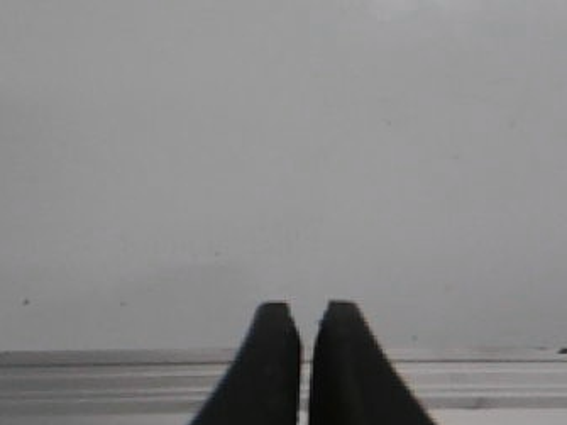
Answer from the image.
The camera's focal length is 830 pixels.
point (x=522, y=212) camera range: 18.1cm
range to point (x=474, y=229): 18.0cm
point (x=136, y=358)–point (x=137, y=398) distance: 0.8cm
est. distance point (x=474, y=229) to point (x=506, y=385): 3.2cm
